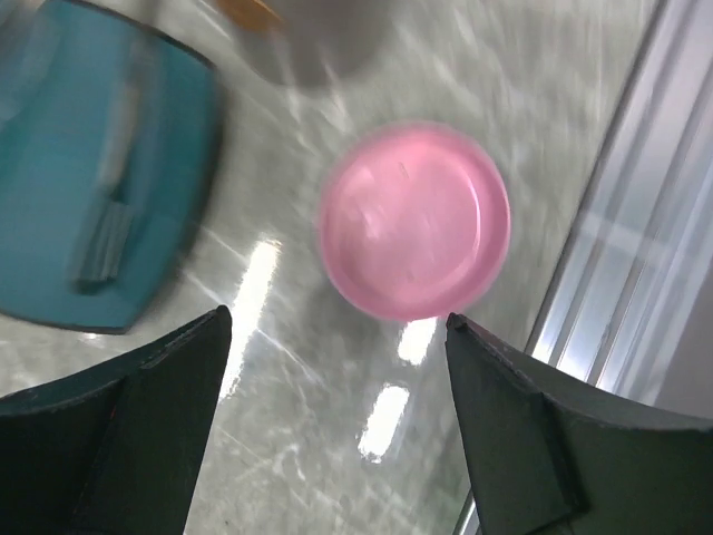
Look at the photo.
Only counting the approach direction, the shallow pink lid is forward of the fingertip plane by 0.116 metres.
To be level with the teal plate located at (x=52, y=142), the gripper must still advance 0.135 metres.
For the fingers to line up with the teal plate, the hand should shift 0.173 metres left.
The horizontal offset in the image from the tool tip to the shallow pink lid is 0.041 metres right.
